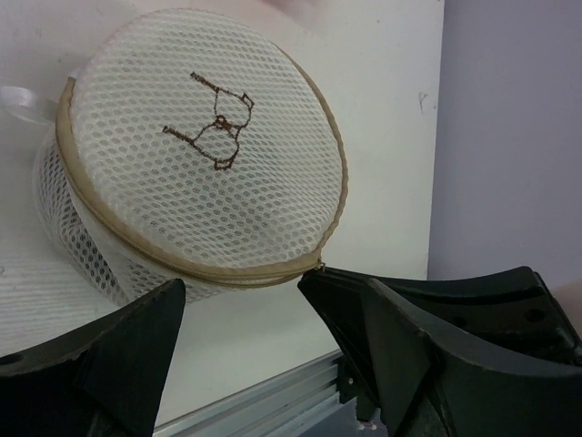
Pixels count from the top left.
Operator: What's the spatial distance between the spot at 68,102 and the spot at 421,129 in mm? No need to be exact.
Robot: 670 millimetres
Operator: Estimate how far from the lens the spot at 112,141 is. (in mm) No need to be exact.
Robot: 158 millimetres
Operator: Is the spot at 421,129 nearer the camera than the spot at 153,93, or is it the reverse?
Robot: the spot at 153,93
